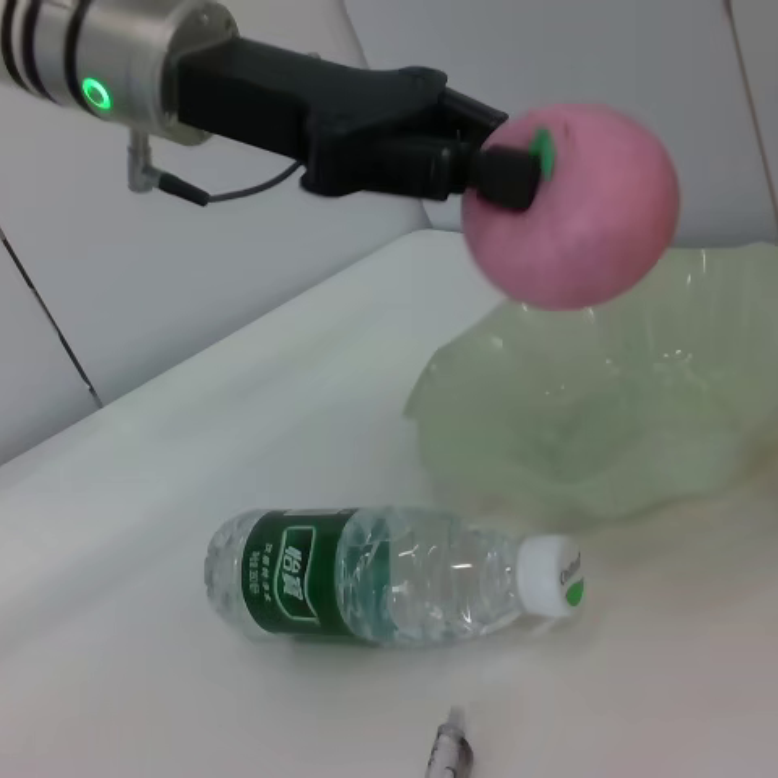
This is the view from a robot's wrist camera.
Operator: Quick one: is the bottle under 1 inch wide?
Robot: No.
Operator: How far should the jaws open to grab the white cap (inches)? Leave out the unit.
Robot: 1.0
